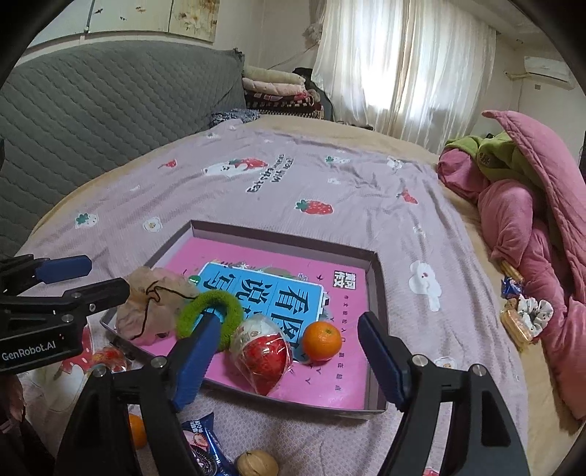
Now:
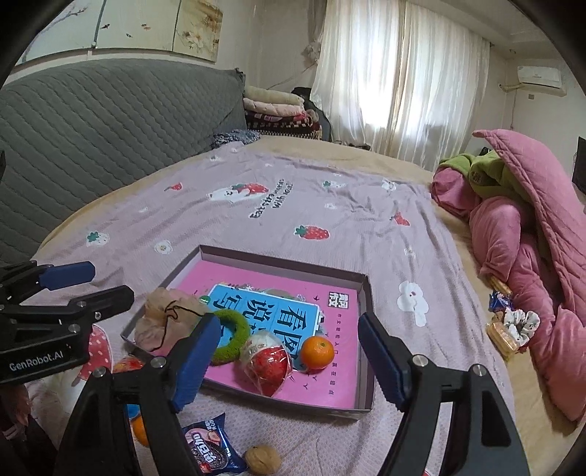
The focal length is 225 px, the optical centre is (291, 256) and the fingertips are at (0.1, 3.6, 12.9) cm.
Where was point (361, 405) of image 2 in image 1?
[372, 404]
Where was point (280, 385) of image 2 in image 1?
[278, 381]
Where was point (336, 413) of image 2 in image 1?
[343, 414]
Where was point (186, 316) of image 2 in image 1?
[170, 299]
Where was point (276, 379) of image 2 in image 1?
[272, 375]
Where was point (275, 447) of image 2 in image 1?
[273, 452]
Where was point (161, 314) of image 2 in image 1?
[142, 296]
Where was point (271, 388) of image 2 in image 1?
[267, 385]
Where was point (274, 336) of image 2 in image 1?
[271, 321]
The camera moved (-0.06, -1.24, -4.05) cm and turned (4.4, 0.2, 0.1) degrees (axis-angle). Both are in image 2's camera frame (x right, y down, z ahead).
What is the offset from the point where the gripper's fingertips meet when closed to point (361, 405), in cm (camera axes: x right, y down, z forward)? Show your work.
In image 1: (372, 404)
Lens distortion: too large to triangulate
Depth ~ 19.5 cm
Right of the camera ~ 7.6 cm
Down from the camera ~ 16.1 cm
Offset = (right, down, depth) - fingertips = (7.6, 16.1, 19.5) - (0.1, 3.6, 12.9) = (7.5, 12.5, 6.6) cm
Would closing now pinch that exact spot? no
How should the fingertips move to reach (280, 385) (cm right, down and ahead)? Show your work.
In image 1: (278, 381)
Lens distortion: too large to triangulate
Depth ~ 19.5 cm
Right of the camera ~ -1.0 cm
Down from the camera ~ 12.7 cm
Offset = (right, down, depth) - fingertips = (-1.0, 12.7, 19.5) - (0.1, 3.6, 12.9) = (-1.1, 9.1, 6.6) cm
Would closing now pinch that exact spot? no
